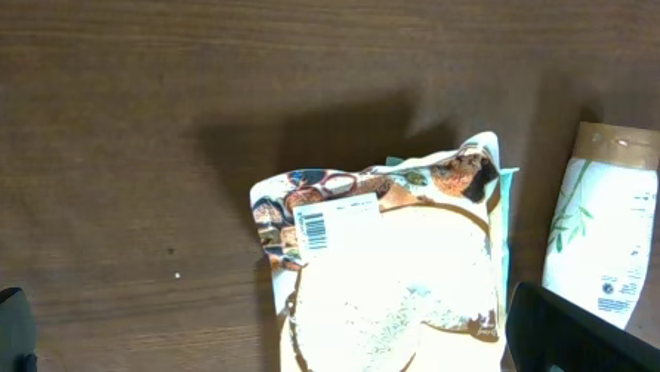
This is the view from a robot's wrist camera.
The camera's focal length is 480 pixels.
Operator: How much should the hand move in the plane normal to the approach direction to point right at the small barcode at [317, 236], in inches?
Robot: 1.1 right, 3.9 down
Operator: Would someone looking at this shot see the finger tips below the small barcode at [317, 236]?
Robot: yes
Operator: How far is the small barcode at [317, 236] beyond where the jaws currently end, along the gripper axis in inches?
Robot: 6.2
